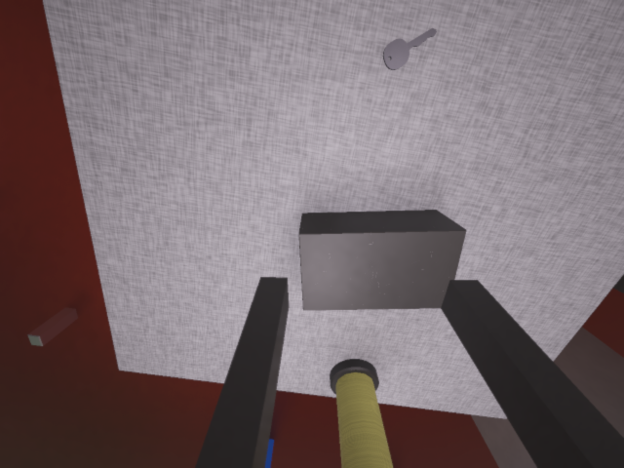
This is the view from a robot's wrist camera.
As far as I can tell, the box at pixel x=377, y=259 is 0.279 m from the camera.
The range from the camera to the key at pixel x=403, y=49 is 0.257 m.
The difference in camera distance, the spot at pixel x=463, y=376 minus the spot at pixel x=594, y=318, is -1.049 m.
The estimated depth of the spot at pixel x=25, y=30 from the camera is 0.970 m.
